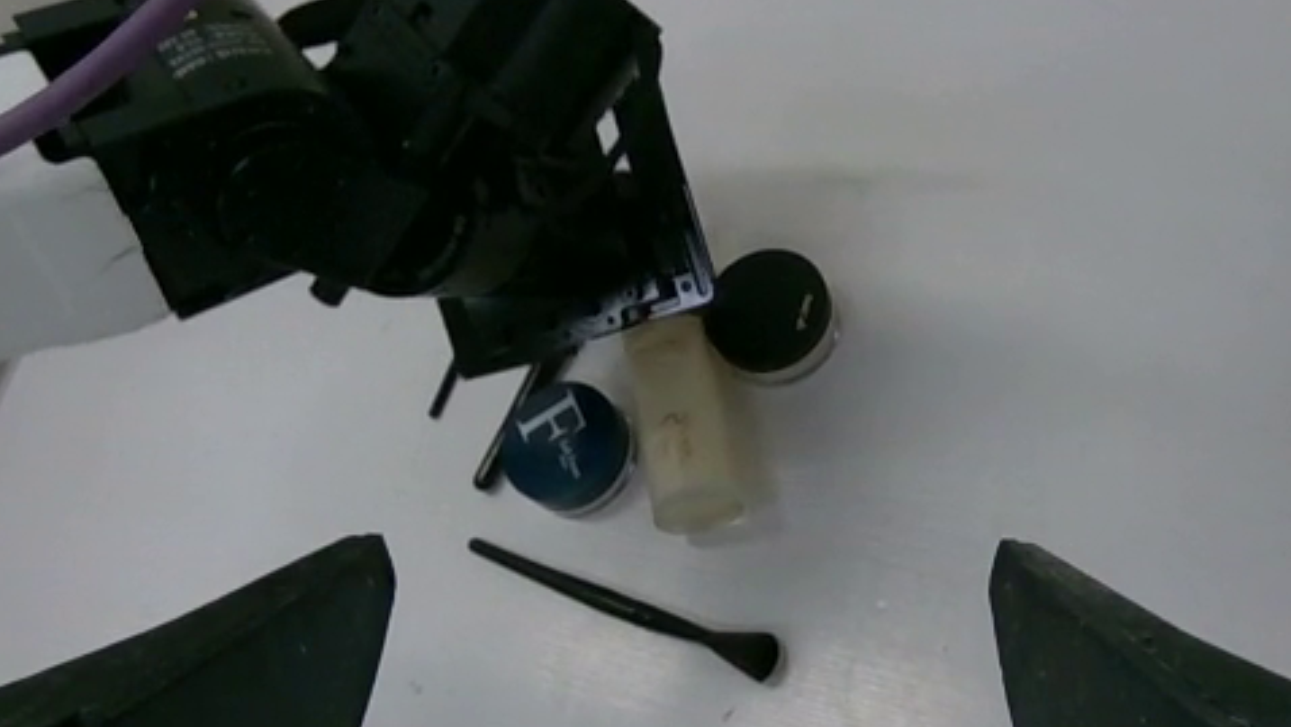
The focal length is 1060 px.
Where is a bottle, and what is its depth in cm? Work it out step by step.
Location: (687, 444)
Endpoints: (639, 434), (726, 416)
Span in the image = sqrt((726 - 639)^2 + (434 - 416)^2) = 89 px
Real span: about 4.1 cm
Distance from the camera = focal length * real span / span in the image = 1060 * 4.1 / 89 = 48.8 cm
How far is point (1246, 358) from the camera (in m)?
0.454
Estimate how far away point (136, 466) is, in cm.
63.9
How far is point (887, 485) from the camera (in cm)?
48.4
